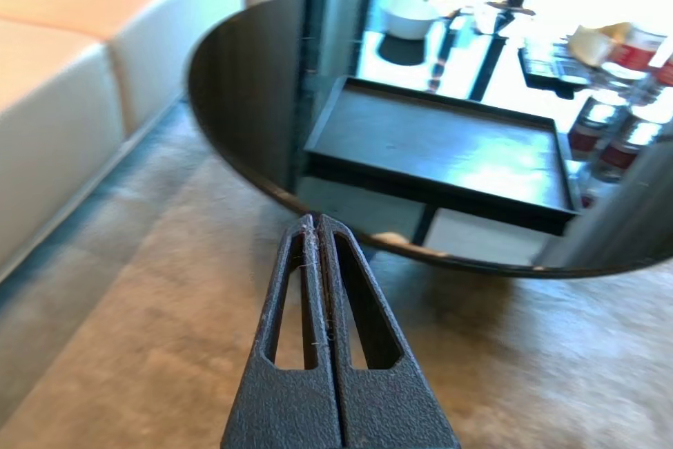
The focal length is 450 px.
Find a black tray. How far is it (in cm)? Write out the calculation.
Position in the image: (465, 156)
Edge pixels: (316, 121), (568, 180)
Size in pixels = √((568 − 316)² + (180 − 121)²) = 259 px
True size ≈ 36.8 cm
Depth = focal length × true size / size in pixels = 450 × 36.8 / 259 = 63.9 cm
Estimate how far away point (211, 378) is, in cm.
87.8
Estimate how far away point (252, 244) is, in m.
1.120
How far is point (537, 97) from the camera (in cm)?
81.5
